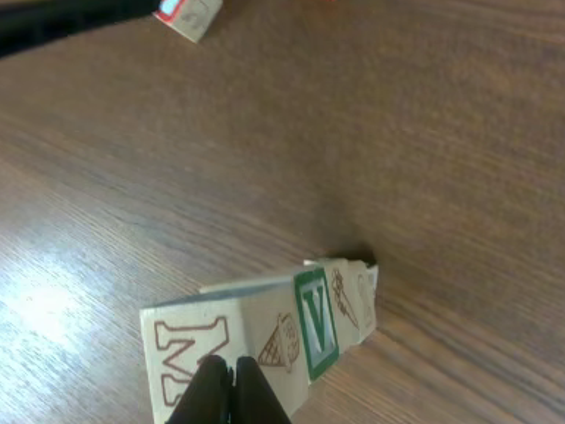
### What's the camera's distance to the spot at pixel x=369, y=380?
(1) 24.2 centimeters
(2) 50.0 centimeters
(3) 213.6 centimeters
(4) 103.4 centimeters
(1) 24.2 centimeters

### From where the camera sits, does the spot at pixel x=372, y=99 lie nearer than the spot at pixel x=82, y=258?
(1) No
(2) Yes
(2) Yes

### Please compare the spot at pixel x=292, y=170 and the spot at pixel x=517, y=163 and say which is nearer to the camera.
(1) the spot at pixel x=517, y=163
(2) the spot at pixel x=292, y=170
(1) the spot at pixel x=517, y=163

